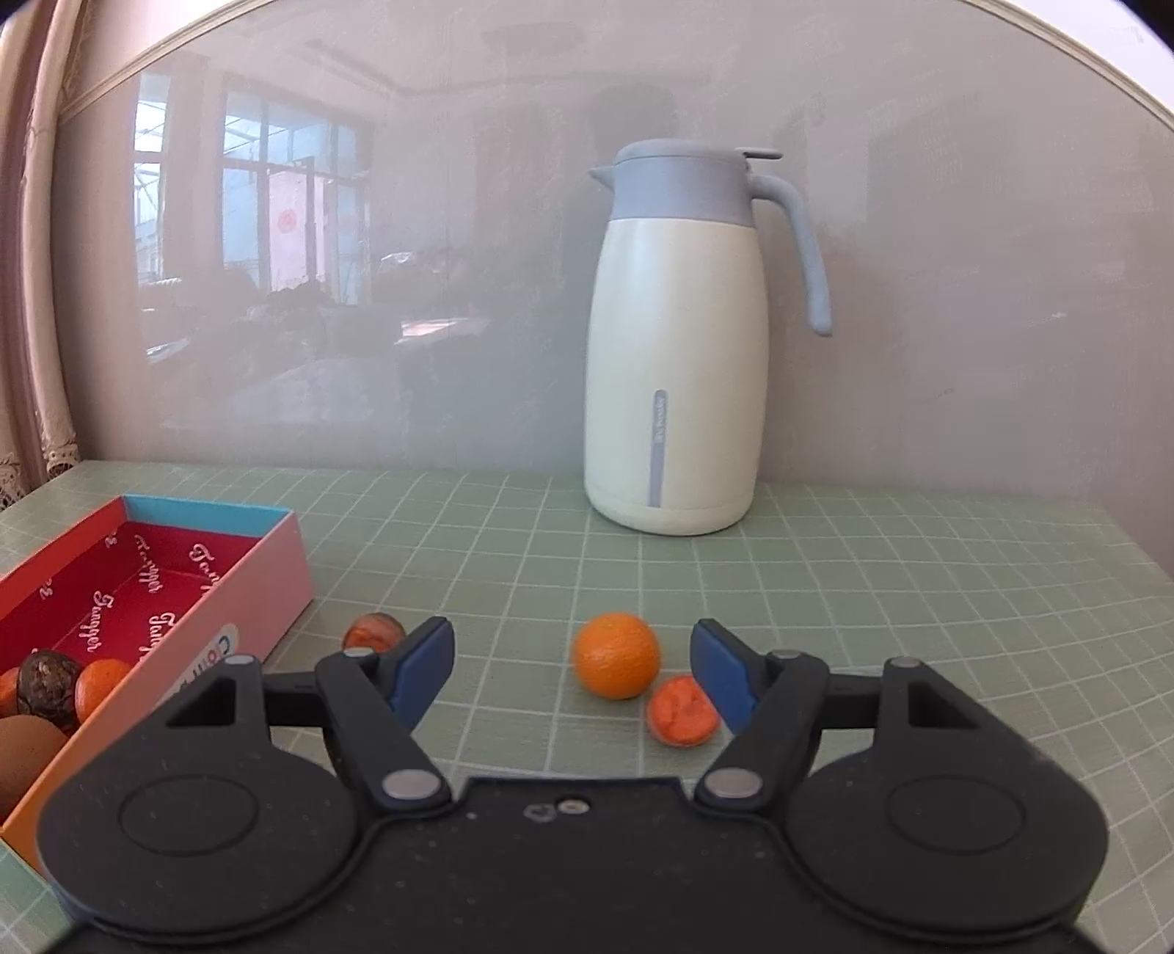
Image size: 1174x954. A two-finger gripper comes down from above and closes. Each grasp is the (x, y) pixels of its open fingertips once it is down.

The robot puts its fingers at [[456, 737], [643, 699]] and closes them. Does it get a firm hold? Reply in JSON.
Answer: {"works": false, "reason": "finger_hits_object"}

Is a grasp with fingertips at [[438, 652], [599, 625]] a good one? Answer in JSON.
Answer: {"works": false, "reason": "misses"}

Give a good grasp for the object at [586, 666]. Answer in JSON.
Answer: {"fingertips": [[534, 697], [672, 641]]}

